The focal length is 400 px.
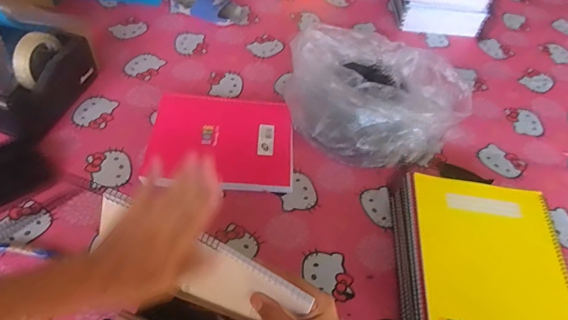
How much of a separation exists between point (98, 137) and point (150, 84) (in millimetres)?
165

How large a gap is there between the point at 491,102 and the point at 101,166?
81.9cm

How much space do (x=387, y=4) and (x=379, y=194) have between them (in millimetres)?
657

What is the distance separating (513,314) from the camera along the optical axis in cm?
51.1

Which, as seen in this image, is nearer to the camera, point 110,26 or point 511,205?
point 511,205

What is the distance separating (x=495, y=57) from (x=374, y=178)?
0.555 meters

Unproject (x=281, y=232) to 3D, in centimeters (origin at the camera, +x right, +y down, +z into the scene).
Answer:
(-0.3, 11.7, 64.4)

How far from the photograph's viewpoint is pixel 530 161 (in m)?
0.796

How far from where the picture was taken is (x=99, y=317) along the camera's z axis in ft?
1.753

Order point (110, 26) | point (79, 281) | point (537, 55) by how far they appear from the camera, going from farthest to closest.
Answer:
1. point (537, 55)
2. point (110, 26)
3. point (79, 281)

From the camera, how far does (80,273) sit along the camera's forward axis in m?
0.376

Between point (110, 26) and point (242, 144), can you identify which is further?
point (110, 26)

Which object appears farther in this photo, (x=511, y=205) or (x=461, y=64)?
(x=461, y=64)

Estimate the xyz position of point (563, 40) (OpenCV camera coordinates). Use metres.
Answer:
(0.765, -0.328, 1.118)

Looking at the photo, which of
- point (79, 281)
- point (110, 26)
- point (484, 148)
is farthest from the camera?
point (110, 26)

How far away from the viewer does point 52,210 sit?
0.627 meters

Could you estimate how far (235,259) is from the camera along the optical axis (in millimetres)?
398

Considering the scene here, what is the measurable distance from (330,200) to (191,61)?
17.91 inches

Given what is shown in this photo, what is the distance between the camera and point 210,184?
39.1 cm

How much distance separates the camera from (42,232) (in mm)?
607

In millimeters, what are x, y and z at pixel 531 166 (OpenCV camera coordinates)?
(481, 13, 786)

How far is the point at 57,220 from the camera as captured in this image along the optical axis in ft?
2.035

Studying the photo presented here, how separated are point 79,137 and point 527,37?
113.4cm
